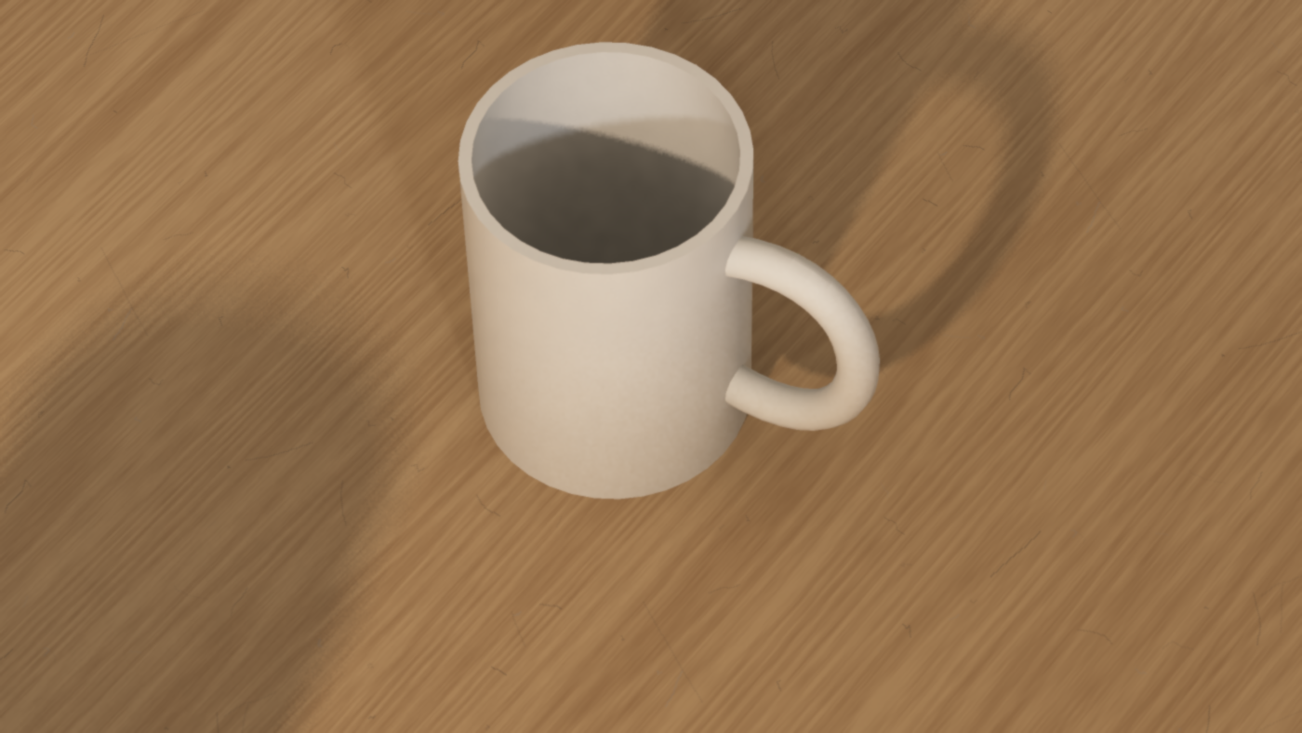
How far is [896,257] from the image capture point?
1.002 meters

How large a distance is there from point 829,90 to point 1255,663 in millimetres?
199

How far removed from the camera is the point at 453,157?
1022 mm

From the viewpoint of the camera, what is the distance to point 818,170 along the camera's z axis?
101.8 cm

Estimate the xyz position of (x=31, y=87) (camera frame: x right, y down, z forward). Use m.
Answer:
(-0.162, -0.073, 1.038)

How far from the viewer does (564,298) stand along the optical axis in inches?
35.29

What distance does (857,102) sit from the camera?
103.1 cm

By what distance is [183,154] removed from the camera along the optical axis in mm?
1024

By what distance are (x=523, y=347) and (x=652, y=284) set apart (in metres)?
0.043

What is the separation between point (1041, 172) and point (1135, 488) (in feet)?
0.324

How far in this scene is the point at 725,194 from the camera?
94.0cm

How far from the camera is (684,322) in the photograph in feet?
2.985

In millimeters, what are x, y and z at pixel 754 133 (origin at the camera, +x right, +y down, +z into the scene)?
(27, -60, 1025)

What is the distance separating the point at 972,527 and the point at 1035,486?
2.0cm

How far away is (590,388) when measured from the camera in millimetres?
923

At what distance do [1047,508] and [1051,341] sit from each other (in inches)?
1.95

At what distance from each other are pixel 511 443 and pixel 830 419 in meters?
0.081

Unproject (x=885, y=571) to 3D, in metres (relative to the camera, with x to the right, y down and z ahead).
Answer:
(0.056, 0.049, 0.948)
